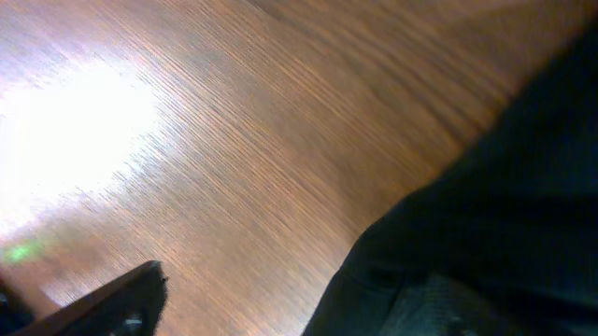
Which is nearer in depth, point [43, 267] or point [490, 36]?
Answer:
point [490, 36]
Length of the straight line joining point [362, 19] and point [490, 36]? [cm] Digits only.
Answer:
6.2
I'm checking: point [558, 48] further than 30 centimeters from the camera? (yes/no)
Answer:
No
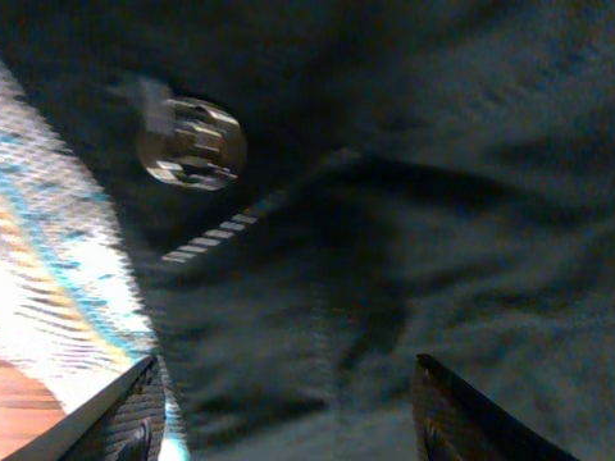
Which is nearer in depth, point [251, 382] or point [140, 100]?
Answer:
point [140, 100]
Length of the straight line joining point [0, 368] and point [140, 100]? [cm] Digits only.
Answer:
7.0
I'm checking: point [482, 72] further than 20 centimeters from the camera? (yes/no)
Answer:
No
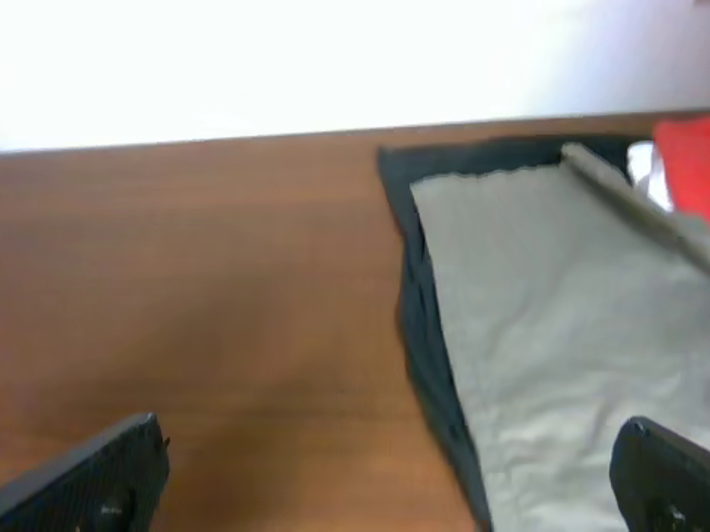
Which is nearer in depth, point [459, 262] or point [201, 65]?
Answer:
point [459, 262]
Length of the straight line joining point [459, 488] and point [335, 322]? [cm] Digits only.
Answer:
16.8
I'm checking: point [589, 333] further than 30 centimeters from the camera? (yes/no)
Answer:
Yes
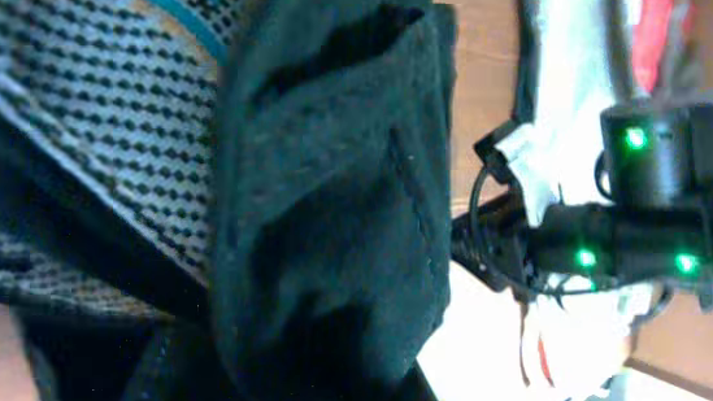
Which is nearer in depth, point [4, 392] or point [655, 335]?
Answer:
point [4, 392]
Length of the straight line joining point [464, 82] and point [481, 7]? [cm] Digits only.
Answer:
7.8
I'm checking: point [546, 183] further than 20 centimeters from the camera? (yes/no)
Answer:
Yes
